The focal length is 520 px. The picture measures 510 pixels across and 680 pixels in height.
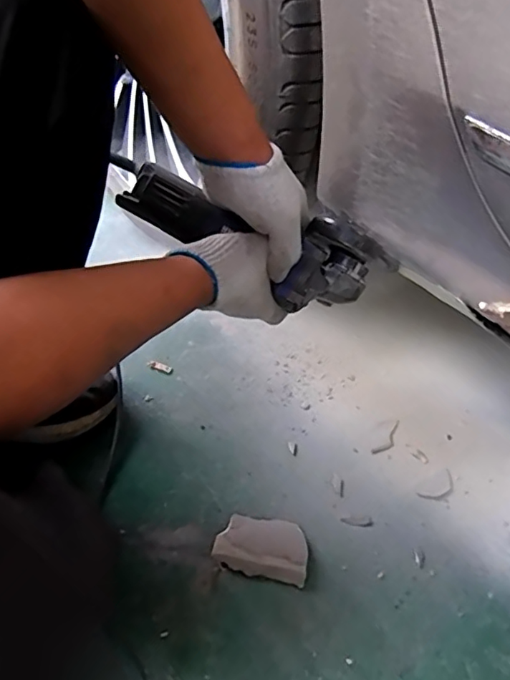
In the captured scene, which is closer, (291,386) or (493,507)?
(493,507)

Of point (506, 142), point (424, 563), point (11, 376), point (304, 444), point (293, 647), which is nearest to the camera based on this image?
point (11, 376)

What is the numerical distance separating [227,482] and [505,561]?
33.3 cm

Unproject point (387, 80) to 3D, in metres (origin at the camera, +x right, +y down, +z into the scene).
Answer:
(0.112, -0.220, 0.443)

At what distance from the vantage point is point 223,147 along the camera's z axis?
43.3cm

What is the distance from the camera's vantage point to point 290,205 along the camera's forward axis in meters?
0.471

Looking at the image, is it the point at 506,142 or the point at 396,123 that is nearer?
the point at 506,142

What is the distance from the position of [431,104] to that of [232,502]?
0.460m

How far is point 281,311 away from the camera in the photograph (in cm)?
57.3

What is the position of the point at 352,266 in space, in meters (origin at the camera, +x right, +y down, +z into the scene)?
(0.102, -0.076, 0.545)

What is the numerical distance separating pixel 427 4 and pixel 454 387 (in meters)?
0.532

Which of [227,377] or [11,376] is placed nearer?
[11,376]

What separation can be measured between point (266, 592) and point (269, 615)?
0.023 m

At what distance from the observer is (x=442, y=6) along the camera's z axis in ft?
1.275

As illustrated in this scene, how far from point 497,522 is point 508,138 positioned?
45.5 centimetres

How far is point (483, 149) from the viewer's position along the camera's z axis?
406 millimetres

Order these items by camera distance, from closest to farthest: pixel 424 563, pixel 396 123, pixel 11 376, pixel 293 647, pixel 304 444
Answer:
pixel 11 376
pixel 396 123
pixel 293 647
pixel 424 563
pixel 304 444

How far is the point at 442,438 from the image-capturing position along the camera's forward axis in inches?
27.83

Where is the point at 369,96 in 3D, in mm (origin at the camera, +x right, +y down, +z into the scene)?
(102, -217, 468)

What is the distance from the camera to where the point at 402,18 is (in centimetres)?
41.2

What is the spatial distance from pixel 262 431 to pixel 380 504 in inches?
6.79

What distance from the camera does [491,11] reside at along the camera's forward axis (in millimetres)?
367

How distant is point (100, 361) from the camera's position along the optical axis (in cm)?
35.9
